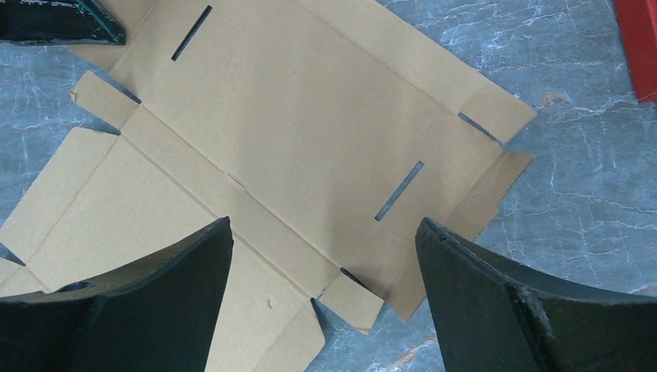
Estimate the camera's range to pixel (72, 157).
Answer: 10.4in.
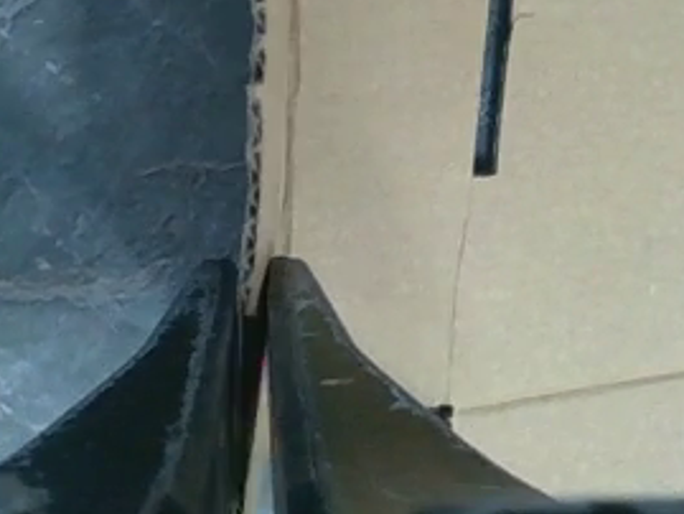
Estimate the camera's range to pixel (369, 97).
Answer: 6.3in.
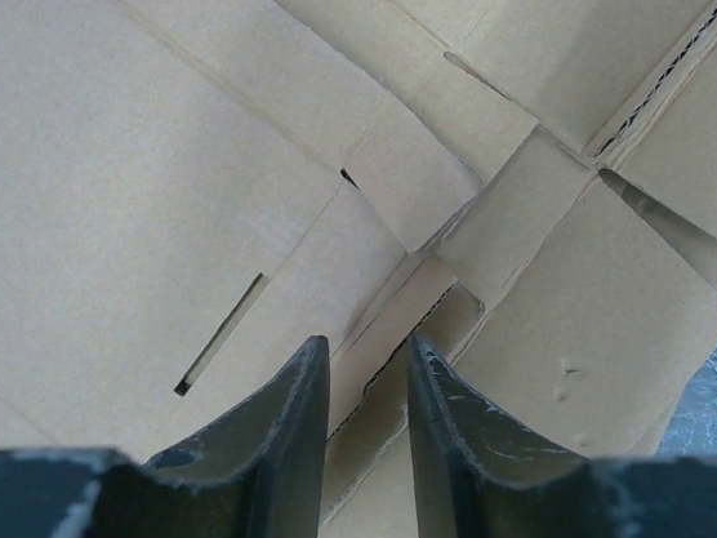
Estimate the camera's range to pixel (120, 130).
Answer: 7.0in.
